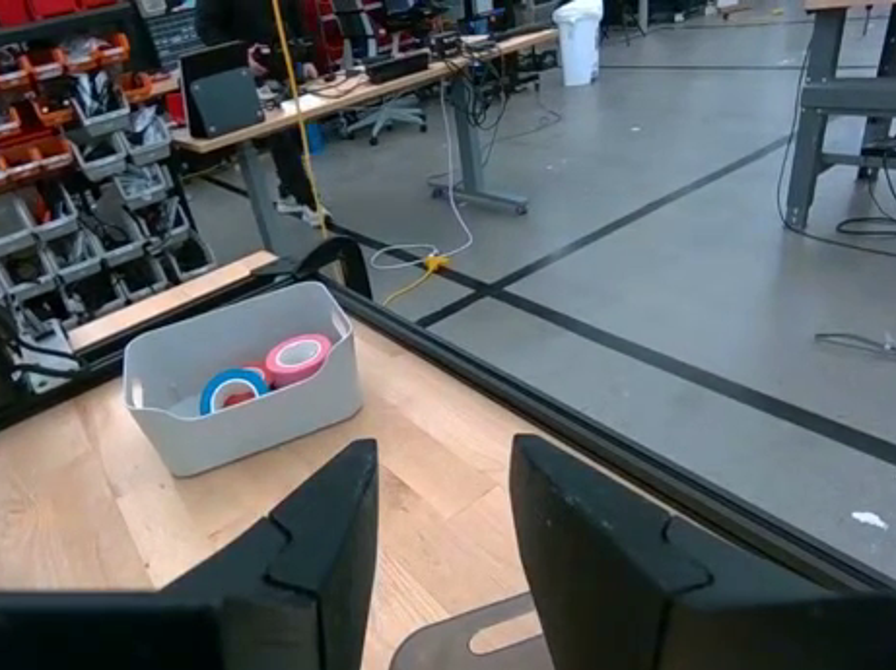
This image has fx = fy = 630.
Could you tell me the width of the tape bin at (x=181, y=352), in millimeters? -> 181 millimeters
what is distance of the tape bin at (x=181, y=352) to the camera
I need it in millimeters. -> 608 millimeters
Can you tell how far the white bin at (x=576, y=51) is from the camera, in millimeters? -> 4861 millimeters
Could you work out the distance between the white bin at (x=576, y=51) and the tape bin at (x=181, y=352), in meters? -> 5.150 meters
